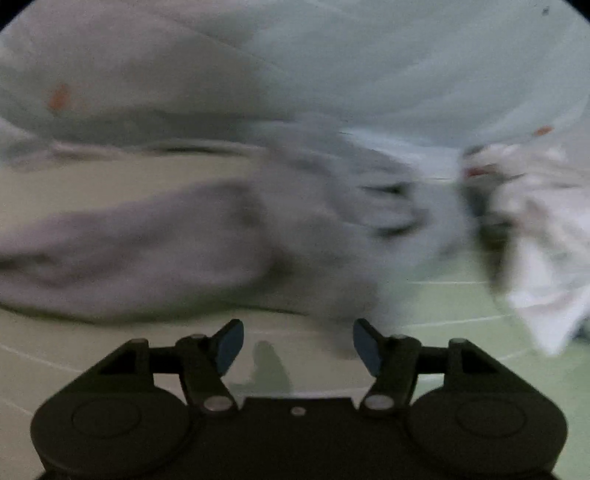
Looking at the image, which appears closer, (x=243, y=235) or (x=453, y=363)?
(x=453, y=363)

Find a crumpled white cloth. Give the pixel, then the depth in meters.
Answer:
[535, 240], 0.210 meters

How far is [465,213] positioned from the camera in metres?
0.350

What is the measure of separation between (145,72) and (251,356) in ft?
1.165

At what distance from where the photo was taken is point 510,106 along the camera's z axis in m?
0.349

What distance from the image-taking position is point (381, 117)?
379 mm

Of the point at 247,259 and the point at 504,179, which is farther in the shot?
the point at 504,179

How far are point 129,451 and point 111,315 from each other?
17.2cm

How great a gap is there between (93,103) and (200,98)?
171 millimetres

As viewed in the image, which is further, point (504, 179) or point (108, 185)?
point (504, 179)

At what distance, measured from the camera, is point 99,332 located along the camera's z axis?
0.152 m

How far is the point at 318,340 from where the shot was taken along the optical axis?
185 millimetres

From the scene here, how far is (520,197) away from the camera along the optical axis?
0.813 feet

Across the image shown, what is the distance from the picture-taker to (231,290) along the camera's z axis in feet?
0.657

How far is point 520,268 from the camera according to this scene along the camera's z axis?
0.740 ft

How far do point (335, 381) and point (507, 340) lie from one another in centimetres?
18.5

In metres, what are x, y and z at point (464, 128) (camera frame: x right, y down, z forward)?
(0.300, -0.229, 0.401)

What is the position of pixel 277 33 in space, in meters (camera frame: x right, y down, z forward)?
(-0.028, -0.260, 0.245)
